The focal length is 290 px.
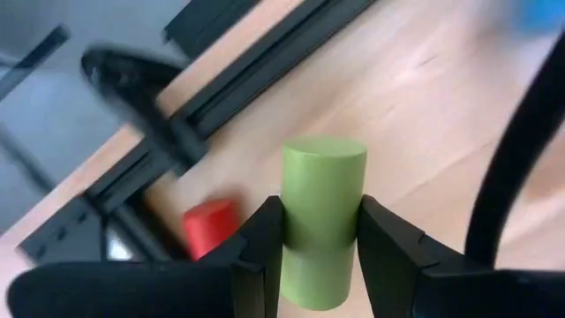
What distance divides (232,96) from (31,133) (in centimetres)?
132.6

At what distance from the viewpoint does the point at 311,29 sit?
0.459 feet

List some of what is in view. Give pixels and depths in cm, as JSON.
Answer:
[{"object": "light green cylinder block", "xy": [322, 191], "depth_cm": 8.7}, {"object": "red block", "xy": [210, 227], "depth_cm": 16.0}]

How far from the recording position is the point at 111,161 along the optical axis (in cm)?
17.8

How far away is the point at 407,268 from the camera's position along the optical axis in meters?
0.065

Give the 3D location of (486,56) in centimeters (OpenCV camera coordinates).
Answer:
(10.7, -5.6, 14.9)

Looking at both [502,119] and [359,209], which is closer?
[359,209]

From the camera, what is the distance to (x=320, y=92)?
0.163 metres

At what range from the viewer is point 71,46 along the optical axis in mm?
998

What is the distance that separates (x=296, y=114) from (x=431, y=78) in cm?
7.6

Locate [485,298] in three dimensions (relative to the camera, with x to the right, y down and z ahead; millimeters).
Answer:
(30, 20, 42)

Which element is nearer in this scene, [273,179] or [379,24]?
[379,24]

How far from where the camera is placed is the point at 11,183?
1128 mm

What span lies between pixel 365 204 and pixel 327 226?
16 mm

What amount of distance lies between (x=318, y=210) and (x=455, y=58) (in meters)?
0.123

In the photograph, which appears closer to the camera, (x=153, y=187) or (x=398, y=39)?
(x=398, y=39)

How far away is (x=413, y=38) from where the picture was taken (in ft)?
0.497

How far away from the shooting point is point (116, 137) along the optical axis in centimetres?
17.7
